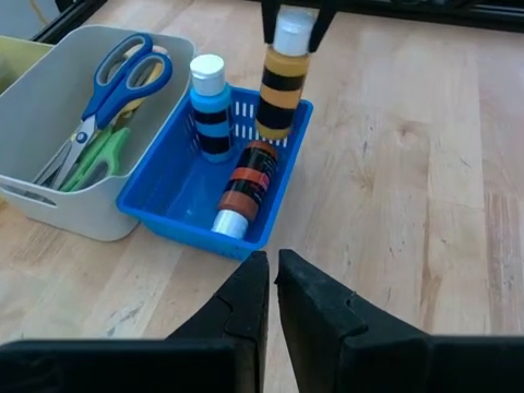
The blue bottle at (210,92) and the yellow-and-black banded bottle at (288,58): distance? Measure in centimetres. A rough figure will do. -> 7
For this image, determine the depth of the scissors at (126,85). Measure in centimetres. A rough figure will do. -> 32
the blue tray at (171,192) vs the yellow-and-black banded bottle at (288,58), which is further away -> blue tray
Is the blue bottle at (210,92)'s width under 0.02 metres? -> No
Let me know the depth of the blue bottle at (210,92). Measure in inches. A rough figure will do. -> 11
